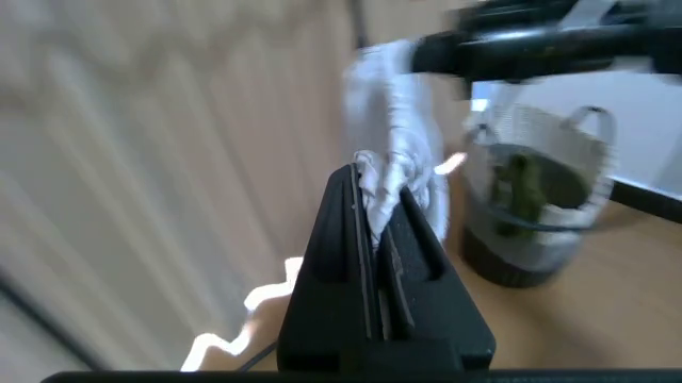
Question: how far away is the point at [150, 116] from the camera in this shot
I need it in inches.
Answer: 30.7 in

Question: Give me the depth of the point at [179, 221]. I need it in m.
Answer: 0.888 m

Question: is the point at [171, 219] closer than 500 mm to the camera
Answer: No

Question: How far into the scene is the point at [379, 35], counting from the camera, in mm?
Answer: 1080 mm

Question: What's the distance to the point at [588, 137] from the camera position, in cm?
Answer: 95.3 cm

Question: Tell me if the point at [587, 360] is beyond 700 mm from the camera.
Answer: Yes

